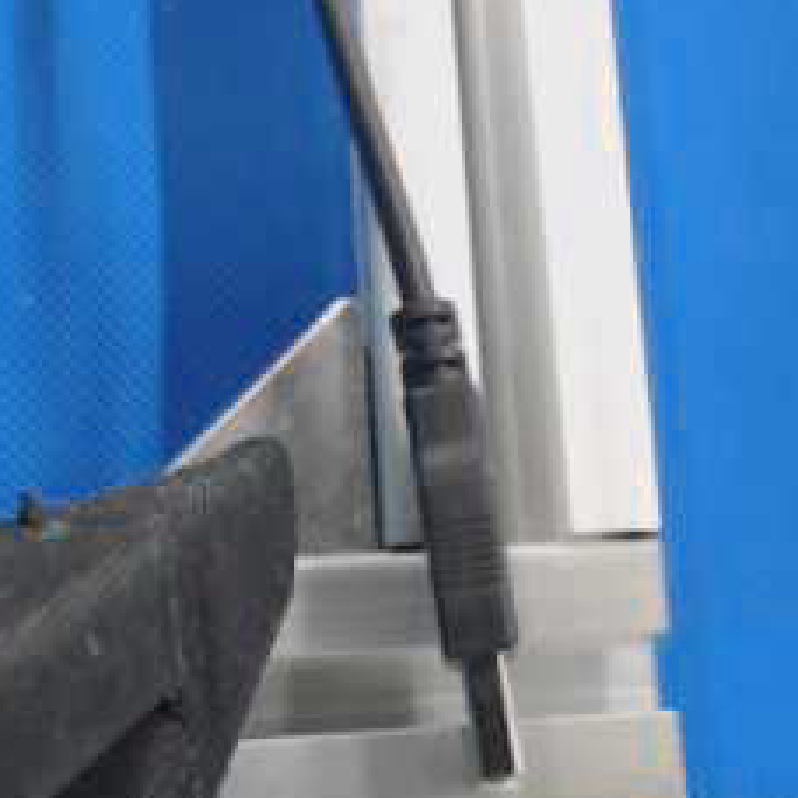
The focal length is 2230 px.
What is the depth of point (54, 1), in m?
0.262
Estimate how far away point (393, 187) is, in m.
0.224
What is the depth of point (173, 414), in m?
0.247
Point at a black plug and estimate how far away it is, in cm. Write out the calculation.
Pixel: (470, 586)
Endpoints: (424, 304), (504, 780)
Apparent size = √((504 − 424)² + (780 − 304)²) = 483 px
Real size ≈ 4.7 cm
Distance = focal length × real size ÷ apparent size = 2230 × 4.7 ÷ 483 = 21.7 cm
